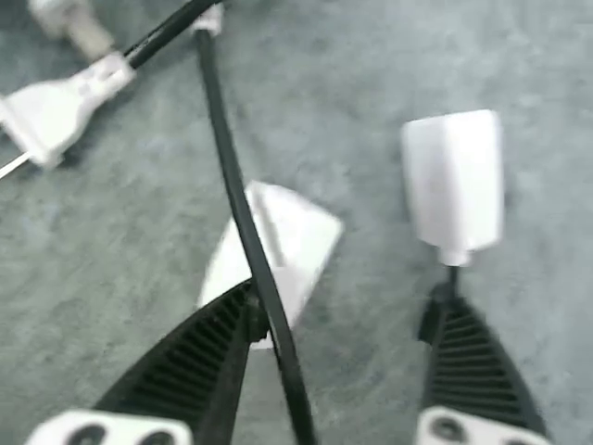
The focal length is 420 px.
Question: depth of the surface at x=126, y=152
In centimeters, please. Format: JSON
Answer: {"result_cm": 14.0}

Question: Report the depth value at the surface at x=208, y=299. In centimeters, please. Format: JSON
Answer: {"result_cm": 14.9}

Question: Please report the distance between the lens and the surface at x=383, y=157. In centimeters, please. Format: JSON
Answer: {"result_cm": 16.5}

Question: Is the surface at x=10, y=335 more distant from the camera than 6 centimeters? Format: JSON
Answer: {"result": true}

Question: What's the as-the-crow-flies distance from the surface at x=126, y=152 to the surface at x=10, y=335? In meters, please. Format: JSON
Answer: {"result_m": 0.070}

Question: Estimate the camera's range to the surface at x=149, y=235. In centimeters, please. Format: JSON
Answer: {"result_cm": 14.5}

